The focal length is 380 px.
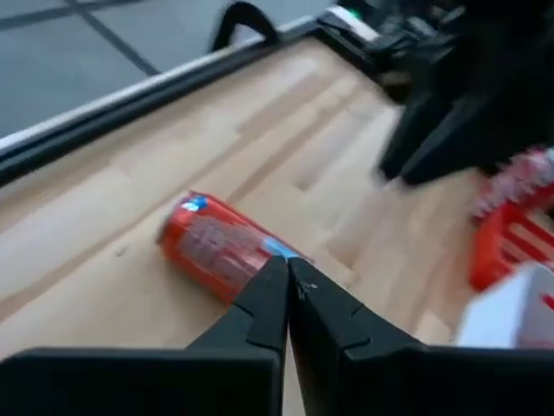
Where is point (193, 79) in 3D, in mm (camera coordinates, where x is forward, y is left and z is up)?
(457, 104, 159)

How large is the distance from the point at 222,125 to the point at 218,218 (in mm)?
191

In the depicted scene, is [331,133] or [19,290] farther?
[331,133]

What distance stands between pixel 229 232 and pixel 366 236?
0.206 m

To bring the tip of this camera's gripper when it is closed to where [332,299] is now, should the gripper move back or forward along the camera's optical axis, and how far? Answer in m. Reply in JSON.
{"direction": "back", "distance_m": 0.032}

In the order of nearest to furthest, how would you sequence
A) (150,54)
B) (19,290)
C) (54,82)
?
1. (19,290)
2. (54,82)
3. (150,54)

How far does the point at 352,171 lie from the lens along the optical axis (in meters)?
0.491

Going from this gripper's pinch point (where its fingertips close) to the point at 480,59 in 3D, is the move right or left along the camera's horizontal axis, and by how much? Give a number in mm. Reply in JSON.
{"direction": "right", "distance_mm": 100}

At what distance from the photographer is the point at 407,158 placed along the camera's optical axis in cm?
21.9

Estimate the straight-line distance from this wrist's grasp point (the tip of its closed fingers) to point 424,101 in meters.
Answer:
0.159

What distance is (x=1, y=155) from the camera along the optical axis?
292 mm

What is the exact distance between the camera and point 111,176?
13.46 inches

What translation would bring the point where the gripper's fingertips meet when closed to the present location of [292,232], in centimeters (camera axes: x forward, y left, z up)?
(28.3, -1.2, -0.6)

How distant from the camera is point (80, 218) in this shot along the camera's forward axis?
0.306m

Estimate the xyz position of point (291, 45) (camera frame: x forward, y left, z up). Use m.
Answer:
(0.619, -0.023, 0.268)

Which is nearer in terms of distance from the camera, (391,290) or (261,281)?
(261,281)

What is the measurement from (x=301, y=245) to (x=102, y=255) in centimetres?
19.1

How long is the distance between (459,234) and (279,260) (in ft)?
1.539

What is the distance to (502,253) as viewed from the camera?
510 mm

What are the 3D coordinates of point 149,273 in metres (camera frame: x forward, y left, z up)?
(0.304, 0.106, -0.054)

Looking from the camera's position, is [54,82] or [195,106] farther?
[54,82]

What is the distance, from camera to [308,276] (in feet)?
0.296

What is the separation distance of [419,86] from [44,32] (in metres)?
1.971

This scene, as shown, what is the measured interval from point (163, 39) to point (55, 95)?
2.406ft

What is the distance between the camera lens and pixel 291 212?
1.339ft

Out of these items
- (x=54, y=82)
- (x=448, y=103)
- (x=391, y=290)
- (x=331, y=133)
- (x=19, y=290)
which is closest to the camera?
(x=448, y=103)

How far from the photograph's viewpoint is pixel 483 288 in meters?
0.448
